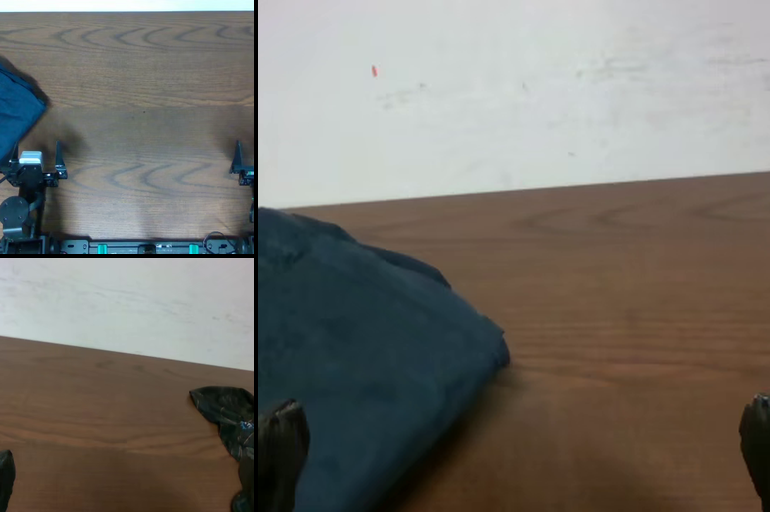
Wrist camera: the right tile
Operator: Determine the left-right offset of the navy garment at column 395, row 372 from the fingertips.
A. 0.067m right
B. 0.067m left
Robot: B
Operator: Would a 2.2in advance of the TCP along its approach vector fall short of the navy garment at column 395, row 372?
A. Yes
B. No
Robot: A
